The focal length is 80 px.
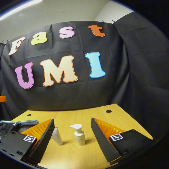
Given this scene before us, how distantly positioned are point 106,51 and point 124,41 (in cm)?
40.7

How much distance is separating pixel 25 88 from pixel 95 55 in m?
0.92

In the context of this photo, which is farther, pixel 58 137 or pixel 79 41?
pixel 79 41

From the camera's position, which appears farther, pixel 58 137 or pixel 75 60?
pixel 75 60

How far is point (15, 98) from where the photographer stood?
66.2cm

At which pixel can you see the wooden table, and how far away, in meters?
[86,113], 0.702 meters

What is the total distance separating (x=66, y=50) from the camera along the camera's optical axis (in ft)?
2.48

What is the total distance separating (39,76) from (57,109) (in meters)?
0.47

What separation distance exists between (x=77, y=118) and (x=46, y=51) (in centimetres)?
87.6

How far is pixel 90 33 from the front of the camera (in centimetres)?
79.6

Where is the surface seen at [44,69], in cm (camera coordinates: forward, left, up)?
(70.1, 41.5, 17.9)

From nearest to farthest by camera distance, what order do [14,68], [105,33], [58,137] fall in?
[58,137]
[14,68]
[105,33]

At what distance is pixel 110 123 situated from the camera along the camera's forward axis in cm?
47.1

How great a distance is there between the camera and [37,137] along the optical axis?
61 mm

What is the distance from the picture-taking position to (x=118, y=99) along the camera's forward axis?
2.718 feet

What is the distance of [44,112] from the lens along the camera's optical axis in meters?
0.73

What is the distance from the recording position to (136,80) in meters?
0.75

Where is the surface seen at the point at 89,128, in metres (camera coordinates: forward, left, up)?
(0.452, -0.048, -0.354)

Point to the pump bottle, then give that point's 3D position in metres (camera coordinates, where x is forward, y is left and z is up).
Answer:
(79,135), at (0.270, 0.013, -0.261)
